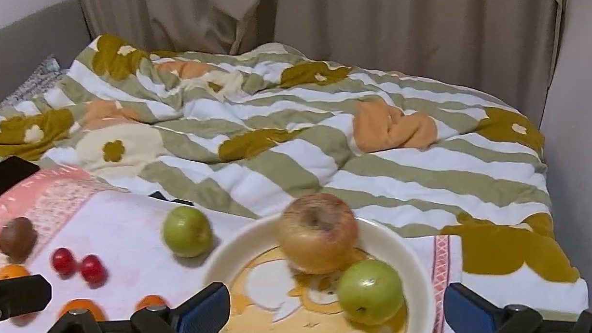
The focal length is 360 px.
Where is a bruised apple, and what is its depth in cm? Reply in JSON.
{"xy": [318, 233], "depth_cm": 29.6}
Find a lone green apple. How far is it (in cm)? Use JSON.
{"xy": [187, 231], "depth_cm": 33.2}
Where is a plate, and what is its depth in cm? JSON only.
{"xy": [233, 253], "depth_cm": 32.8}
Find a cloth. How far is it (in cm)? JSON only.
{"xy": [127, 233], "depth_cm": 37.5}
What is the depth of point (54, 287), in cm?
30.6
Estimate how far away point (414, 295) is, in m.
0.302
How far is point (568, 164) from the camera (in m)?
0.897
